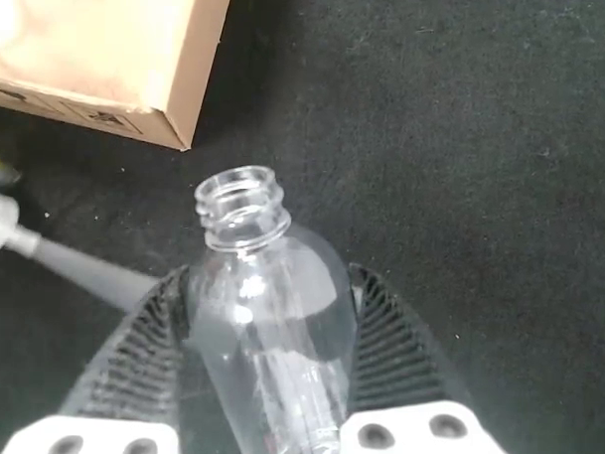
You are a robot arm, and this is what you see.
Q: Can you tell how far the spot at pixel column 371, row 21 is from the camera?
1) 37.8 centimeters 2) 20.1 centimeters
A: 2
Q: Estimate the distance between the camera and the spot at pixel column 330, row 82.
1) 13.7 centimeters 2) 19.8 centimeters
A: 2
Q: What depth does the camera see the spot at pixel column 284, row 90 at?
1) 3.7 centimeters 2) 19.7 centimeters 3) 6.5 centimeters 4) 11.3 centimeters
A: 2
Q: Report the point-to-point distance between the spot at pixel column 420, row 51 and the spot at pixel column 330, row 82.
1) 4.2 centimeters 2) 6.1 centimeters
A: 1
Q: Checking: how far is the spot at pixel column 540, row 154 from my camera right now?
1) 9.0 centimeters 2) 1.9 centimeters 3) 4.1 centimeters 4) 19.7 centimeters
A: 4
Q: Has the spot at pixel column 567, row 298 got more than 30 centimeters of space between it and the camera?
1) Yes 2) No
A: 2
